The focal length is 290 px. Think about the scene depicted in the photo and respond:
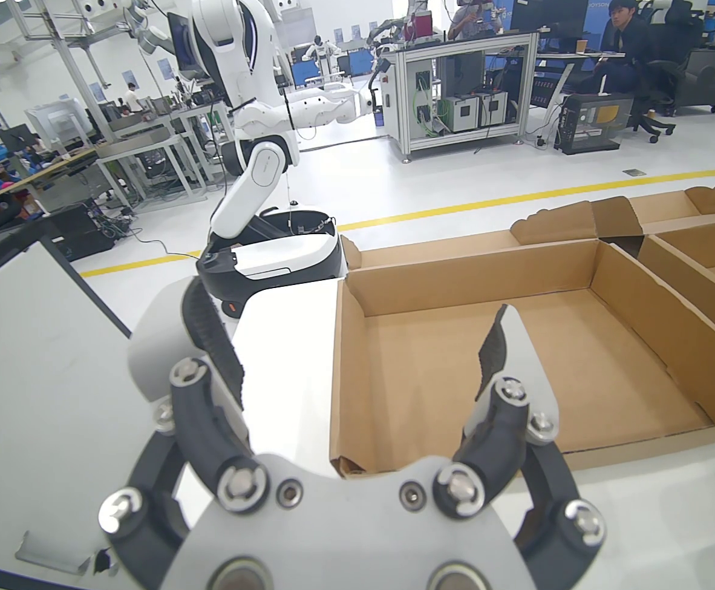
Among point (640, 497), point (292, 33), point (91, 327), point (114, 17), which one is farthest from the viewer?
point (292, 33)

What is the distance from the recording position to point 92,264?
2.355 m

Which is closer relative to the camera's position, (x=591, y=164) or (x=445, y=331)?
(x=445, y=331)

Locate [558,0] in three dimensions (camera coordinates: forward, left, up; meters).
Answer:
(2.110, -1.638, 2.397)

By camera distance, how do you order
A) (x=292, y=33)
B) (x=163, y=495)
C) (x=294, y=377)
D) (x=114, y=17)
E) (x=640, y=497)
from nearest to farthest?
(x=163, y=495) → (x=640, y=497) → (x=294, y=377) → (x=114, y=17) → (x=292, y=33)

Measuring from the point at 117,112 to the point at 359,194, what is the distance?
11.544 feet

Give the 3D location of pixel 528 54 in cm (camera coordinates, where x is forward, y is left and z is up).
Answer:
(239.0, -149.6, 209.9)

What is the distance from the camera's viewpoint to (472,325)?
34.9cm

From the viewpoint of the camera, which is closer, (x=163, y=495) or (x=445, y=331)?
(x=163, y=495)

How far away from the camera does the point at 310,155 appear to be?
11.214 ft

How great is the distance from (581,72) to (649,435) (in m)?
3.689

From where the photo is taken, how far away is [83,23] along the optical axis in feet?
9.302

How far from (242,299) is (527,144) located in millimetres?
2970

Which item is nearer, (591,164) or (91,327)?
(91,327)

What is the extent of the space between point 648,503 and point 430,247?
45.9 cm

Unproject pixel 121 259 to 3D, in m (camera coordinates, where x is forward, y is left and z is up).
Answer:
(2.343, 2.018, 0.305)

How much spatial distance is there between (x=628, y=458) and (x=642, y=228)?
0.284 metres

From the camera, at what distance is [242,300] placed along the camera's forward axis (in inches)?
53.70

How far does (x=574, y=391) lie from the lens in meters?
0.268

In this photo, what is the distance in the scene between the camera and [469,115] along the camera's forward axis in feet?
8.865

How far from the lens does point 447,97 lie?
283.0 cm

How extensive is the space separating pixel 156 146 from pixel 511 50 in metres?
3.574

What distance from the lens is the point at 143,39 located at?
7.618ft
